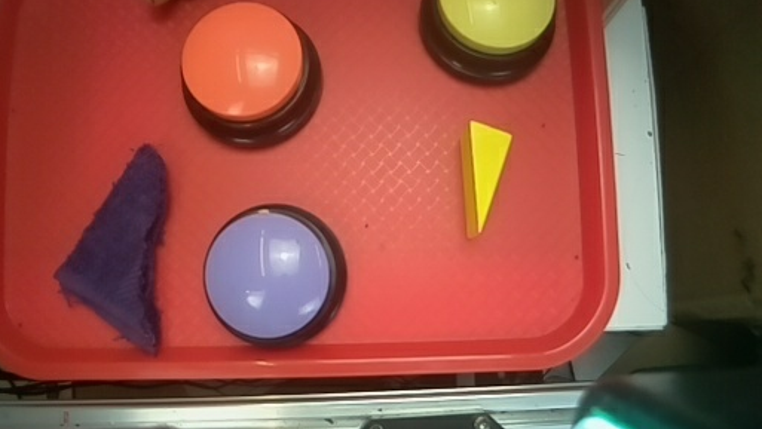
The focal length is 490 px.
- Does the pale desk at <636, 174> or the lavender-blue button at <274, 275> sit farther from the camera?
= pale desk
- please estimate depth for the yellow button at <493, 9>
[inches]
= 11.3
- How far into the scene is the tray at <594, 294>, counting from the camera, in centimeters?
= 30.2
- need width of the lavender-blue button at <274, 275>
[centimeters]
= 8.1
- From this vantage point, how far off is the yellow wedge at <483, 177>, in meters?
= 0.280
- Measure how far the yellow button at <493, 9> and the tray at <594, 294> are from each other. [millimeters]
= 183
